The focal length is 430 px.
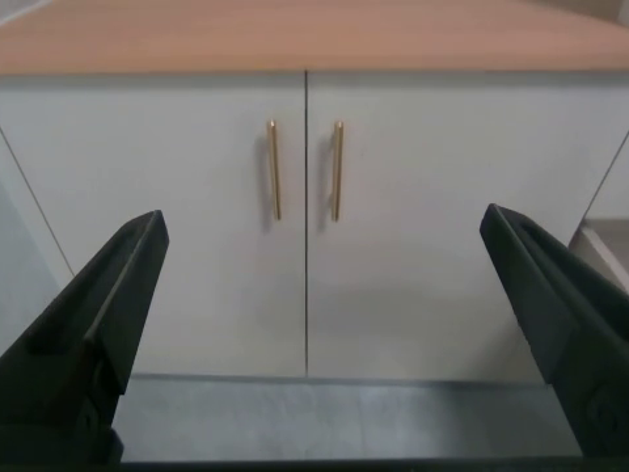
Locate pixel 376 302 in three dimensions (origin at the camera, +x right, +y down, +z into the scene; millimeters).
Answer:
(107, 115, 735)

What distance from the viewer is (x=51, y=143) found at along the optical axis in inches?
21.09

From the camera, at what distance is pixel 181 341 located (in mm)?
808

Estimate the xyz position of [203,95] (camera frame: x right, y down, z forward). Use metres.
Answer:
(-0.130, -0.165, 0.493)

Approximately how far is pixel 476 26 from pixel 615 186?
0.284m

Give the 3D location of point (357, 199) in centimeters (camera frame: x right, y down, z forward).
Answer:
(5.9, -4.9, 59.3)

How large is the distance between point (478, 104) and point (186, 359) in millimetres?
698

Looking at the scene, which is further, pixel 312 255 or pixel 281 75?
pixel 312 255

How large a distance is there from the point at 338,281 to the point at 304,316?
0.357ft

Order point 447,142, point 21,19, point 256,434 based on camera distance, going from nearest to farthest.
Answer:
point 447,142 < point 21,19 < point 256,434

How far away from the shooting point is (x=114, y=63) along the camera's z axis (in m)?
0.461

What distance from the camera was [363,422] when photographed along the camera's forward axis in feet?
3.046

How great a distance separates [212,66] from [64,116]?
0.680ft

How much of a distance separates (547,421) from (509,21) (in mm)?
818

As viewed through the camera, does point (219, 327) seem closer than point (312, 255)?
No

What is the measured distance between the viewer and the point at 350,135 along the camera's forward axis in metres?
0.529

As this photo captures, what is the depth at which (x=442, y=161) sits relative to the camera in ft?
1.812

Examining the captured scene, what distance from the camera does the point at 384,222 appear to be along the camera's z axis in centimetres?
61.8

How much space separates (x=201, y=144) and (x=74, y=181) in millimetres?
198

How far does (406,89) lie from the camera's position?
48.9cm

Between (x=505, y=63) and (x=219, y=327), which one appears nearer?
(x=505, y=63)

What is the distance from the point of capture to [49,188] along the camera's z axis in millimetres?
580

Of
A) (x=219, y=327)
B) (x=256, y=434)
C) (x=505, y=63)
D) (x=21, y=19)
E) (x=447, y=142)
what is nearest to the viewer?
(x=505, y=63)
